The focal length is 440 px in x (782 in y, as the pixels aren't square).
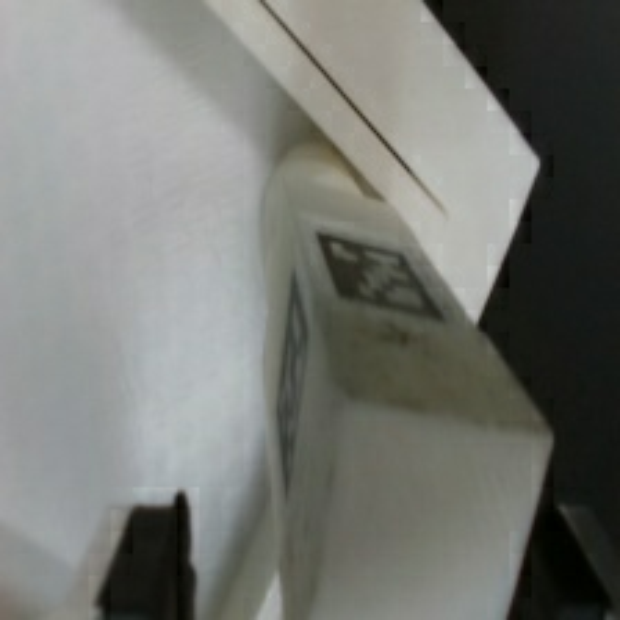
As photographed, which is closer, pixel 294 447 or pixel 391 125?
pixel 294 447

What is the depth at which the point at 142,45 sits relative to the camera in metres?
0.126

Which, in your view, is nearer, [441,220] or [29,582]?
[441,220]

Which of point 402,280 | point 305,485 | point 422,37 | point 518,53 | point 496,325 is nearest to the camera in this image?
point 305,485

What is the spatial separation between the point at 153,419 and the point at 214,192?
0.167 ft

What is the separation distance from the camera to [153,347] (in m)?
0.147

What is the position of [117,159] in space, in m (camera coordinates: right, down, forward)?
(-0.059, -0.025, 0.131)

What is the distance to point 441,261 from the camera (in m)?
0.127

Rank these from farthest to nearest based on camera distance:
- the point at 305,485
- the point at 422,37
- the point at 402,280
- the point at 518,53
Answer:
the point at 518,53, the point at 422,37, the point at 402,280, the point at 305,485

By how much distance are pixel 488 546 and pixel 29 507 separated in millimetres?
154

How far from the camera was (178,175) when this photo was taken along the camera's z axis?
0.135 meters

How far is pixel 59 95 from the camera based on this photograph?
0.410 ft

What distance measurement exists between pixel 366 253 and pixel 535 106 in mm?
95

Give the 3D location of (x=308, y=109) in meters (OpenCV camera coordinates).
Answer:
(-0.001, -0.028, 0.111)

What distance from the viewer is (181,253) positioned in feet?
0.462

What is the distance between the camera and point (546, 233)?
0.163 metres

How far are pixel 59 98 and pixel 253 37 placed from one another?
0.061 m

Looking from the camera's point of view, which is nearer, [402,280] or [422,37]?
[402,280]

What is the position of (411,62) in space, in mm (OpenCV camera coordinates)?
(25, -35, 112)

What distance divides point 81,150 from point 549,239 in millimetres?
161

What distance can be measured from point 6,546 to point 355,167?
0.141 metres

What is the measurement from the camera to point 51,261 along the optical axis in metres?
0.135

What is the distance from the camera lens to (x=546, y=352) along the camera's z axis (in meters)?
0.176
